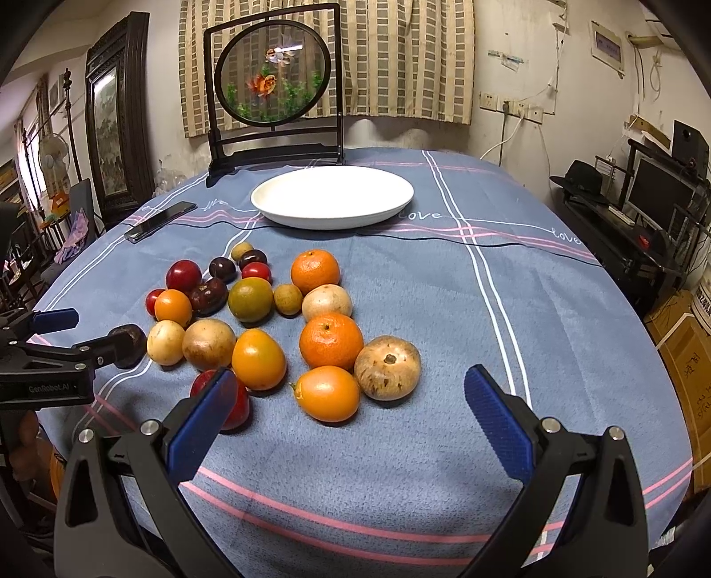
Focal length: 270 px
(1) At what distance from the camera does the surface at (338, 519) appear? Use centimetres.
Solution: 10.6
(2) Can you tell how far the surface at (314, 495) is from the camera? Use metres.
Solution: 0.117
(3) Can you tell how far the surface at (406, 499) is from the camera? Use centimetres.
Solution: 11.4
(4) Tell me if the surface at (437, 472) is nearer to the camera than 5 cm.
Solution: Nope.
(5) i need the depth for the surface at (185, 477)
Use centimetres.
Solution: 5.4
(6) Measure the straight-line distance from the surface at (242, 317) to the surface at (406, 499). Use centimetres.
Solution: 18.2
